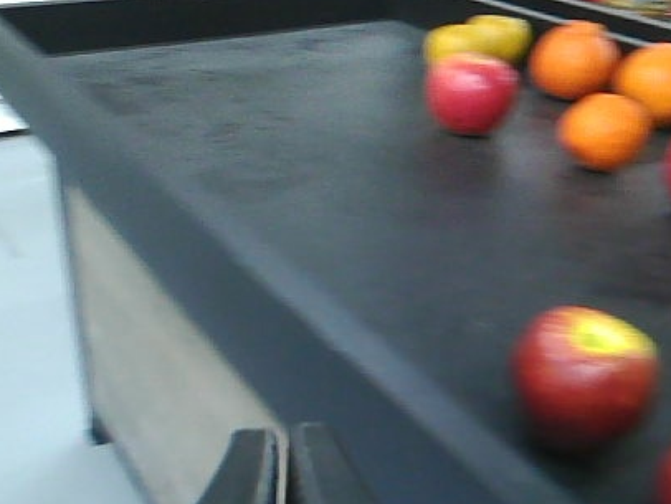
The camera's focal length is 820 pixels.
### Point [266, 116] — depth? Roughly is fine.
100 cm

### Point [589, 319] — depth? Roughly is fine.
48 cm

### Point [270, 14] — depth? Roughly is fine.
135 cm

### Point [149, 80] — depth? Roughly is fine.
110 cm

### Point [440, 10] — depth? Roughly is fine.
138 cm

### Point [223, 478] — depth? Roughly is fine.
10 cm

